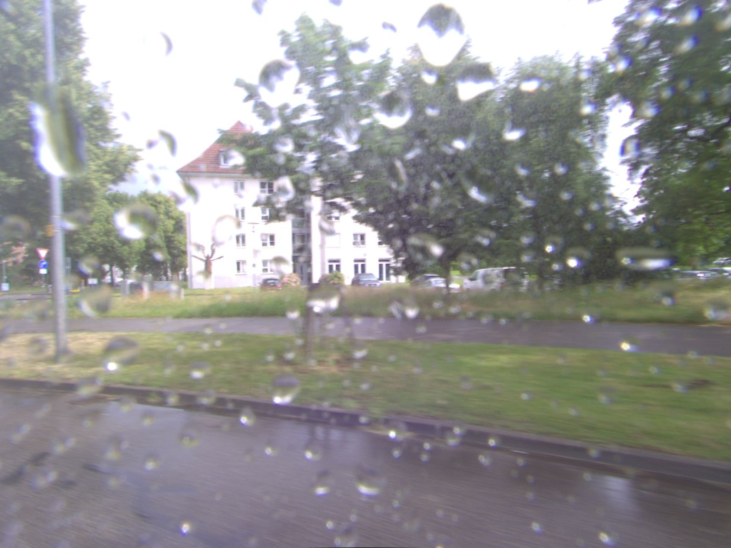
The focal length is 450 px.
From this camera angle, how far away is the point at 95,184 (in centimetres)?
1011

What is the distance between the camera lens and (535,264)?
1997 cm

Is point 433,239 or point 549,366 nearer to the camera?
point 549,366

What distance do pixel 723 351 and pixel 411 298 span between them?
10230 millimetres

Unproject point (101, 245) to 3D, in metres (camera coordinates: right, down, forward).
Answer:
(-31.87, -3.28, 53.79)

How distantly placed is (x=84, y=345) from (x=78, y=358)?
2237 mm

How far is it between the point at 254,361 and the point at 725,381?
6695mm

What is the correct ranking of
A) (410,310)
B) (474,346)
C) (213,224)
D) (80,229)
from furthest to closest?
1. (213,224)
2. (80,229)
3. (410,310)
4. (474,346)

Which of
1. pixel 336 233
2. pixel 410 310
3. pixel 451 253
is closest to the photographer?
pixel 410 310

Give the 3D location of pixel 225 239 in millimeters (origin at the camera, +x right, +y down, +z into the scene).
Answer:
(-14701, -3445, 47031)

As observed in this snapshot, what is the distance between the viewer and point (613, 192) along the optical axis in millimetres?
18746

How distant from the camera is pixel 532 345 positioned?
29.3ft

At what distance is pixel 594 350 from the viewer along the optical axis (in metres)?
8.08

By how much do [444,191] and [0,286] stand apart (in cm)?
6803

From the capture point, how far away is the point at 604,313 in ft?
38.3

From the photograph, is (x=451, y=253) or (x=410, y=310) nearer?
(x=410, y=310)

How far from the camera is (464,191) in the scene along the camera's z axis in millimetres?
15782

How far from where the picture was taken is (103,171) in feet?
35.4

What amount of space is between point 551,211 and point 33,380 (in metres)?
18.2

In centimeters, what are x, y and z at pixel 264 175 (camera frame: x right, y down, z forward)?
(-159, -150, 706)

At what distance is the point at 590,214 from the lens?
56.1ft

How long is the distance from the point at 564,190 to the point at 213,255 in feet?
114

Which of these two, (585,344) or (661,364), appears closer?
(661,364)
